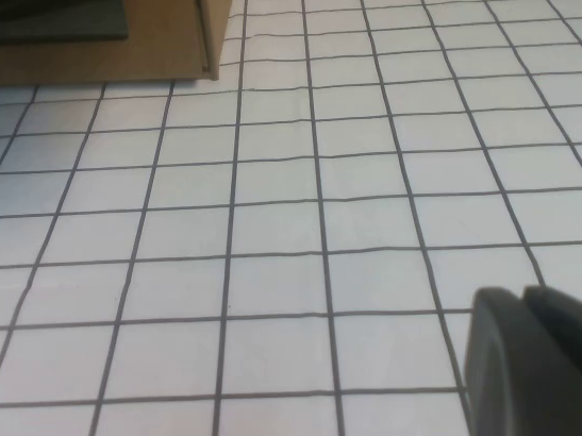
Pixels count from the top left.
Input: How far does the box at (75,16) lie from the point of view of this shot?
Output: 40.5 cm
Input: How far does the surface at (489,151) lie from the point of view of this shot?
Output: 36.2 cm
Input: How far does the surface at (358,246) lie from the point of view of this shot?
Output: 31.1 cm
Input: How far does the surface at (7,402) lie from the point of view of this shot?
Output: 25.5 cm
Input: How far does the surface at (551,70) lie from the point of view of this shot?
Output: 42.3 cm
